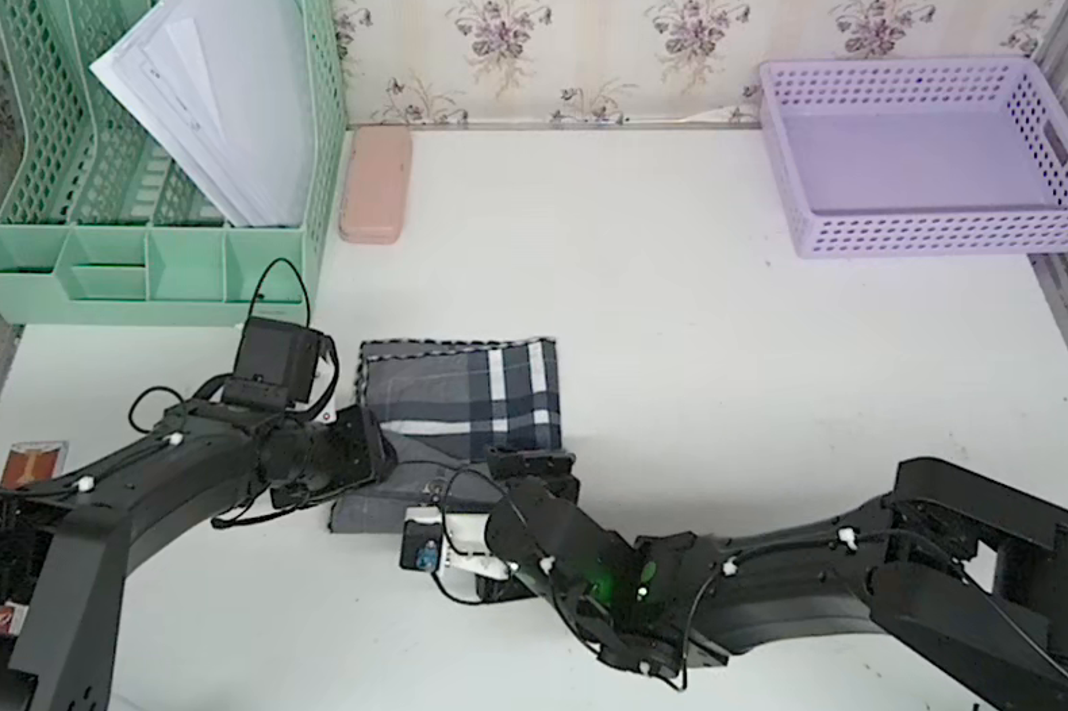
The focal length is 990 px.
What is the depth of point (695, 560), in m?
0.65
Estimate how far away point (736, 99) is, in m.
1.25
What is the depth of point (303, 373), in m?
0.78
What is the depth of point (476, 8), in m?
1.16
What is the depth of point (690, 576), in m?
0.64
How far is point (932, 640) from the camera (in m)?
0.46
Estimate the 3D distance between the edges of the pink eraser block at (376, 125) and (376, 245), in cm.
17.9
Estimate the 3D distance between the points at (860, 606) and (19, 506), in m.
0.43
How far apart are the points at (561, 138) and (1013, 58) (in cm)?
55.9
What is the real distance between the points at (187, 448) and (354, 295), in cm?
48.0
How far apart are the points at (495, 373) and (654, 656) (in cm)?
39.6
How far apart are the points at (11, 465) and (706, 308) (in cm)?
70.6
